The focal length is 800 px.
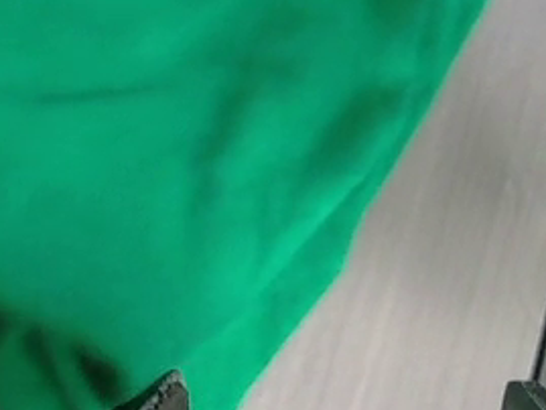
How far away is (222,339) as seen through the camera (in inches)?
7.62

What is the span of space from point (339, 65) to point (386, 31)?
0.091 ft

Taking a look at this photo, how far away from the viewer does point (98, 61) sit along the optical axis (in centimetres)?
14.7

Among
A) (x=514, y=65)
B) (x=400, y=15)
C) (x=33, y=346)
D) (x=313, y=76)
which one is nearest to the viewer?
(x=33, y=346)

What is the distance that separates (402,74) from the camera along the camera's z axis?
0.239 meters

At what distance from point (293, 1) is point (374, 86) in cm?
3.7

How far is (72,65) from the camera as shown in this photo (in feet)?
0.463

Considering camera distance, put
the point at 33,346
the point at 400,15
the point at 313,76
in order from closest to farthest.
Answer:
1. the point at 33,346
2. the point at 313,76
3. the point at 400,15

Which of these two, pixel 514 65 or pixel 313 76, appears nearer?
pixel 313 76

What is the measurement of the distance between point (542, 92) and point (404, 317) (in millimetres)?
170

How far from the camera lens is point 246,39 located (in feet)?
0.615

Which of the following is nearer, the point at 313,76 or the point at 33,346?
the point at 33,346

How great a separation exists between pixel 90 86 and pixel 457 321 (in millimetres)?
228

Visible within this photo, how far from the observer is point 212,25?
177 mm

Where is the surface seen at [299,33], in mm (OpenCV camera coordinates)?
(7, -42, 204)

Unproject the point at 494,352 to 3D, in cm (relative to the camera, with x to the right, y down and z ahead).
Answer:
(10.7, 7.1, 37.4)

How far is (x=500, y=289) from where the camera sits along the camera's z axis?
1.226ft

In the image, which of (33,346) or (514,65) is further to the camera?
(514,65)

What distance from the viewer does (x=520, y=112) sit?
1.219 ft

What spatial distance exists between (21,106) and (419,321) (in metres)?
0.201

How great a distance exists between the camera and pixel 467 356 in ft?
1.135

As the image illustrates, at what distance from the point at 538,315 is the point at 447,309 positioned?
0.134 m

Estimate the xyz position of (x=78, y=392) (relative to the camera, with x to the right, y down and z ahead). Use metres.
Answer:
(-0.038, 0.037, 0.157)
